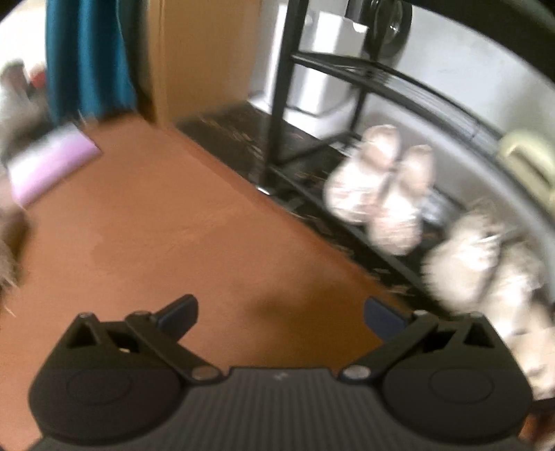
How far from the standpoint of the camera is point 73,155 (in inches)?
18.70

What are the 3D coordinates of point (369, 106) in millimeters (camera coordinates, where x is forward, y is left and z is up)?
(999, -402, 580)

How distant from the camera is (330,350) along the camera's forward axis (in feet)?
1.042

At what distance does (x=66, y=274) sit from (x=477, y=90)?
6.334 feet

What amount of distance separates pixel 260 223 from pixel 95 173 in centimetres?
40.6

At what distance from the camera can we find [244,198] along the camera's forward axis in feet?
1.558

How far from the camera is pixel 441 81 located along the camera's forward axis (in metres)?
1.136

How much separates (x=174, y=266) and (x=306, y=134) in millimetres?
523

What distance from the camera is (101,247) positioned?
1.168 feet

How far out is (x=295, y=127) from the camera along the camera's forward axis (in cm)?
71.1

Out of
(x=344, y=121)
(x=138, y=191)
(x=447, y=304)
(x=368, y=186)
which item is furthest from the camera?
(x=344, y=121)

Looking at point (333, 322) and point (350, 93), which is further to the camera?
point (350, 93)

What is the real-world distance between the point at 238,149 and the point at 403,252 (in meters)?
0.432

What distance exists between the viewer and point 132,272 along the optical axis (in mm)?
341

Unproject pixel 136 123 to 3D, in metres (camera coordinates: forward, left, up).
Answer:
(0.616, 0.420, 0.330)

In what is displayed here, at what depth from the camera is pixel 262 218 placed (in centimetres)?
45.1

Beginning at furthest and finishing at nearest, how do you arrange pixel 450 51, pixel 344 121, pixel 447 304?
1. pixel 450 51
2. pixel 344 121
3. pixel 447 304

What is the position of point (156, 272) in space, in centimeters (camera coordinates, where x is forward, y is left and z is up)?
(35.0, 18.3, -5.4)

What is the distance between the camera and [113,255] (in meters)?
0.351

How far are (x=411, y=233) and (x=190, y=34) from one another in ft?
2.197

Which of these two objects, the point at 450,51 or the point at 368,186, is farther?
the point at 450,51

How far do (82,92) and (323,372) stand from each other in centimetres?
84.0

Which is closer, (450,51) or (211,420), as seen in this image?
(211,420)
